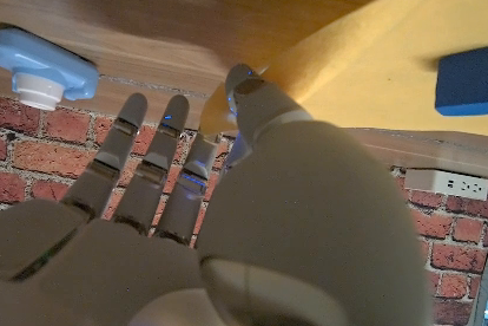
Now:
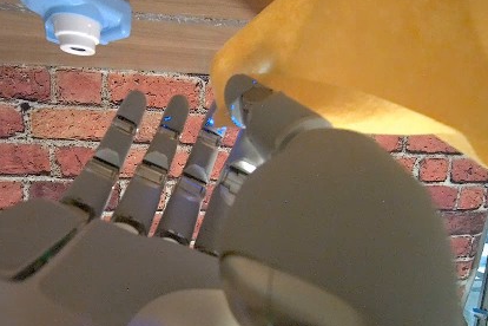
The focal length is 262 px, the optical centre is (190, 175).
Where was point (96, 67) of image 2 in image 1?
[85, 110]
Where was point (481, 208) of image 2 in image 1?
[465, 298]
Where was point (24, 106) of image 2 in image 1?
[10, 136]
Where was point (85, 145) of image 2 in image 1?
[63, 182]
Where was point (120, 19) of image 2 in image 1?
[84, 83]
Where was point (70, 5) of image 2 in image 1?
[32, 68]
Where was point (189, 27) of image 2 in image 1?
[160, 93]
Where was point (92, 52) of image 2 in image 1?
[52, 109]
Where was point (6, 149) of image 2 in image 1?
out of view
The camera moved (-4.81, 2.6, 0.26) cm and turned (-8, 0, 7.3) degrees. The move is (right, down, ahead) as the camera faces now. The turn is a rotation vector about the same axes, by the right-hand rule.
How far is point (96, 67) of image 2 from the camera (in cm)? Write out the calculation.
In image 1: (85, 110)
Lens distortion: small, but non-square pixels can throw off triangulation
Estimated depth ≈ 50.9 cm
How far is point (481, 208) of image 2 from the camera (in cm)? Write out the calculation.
In image 1: (465, 298)
Lens distortion: small, but non-square pixels can throw off triangulation
Estimated depth ≈ 73.5 cm
